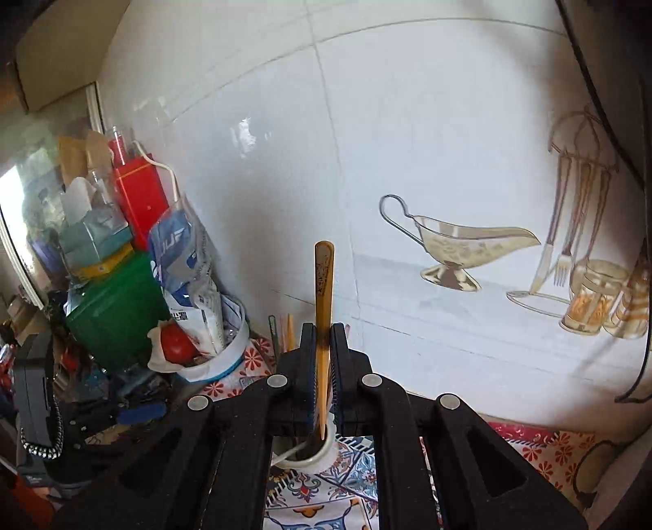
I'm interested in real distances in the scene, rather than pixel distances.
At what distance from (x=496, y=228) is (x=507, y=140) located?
66mm

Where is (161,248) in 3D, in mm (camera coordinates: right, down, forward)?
(-216, -29, 297)

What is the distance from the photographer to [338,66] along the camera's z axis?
14.7cm

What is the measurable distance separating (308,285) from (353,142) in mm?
193

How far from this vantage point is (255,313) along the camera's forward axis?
47.8 cm

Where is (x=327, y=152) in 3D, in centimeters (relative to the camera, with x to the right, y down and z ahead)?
(0.7, -10.1, 20.1)

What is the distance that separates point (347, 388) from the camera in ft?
0.252

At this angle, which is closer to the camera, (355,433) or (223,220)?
(355,433)

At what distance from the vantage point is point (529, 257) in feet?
0.466

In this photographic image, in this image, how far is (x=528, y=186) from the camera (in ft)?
0.391

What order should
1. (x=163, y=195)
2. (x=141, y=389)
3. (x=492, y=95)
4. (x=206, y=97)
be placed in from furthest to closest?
(x=163, y=195) > (x=141, y=389) > (x=206, y=97) > (x=492, y=95)

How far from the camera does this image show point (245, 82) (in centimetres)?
19.7

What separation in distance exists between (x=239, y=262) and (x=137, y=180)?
290mm

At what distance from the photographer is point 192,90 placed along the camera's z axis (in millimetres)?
240

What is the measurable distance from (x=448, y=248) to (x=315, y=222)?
13.4 centimetres

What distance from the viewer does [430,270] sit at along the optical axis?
0.208m

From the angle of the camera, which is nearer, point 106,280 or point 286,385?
point 286,385

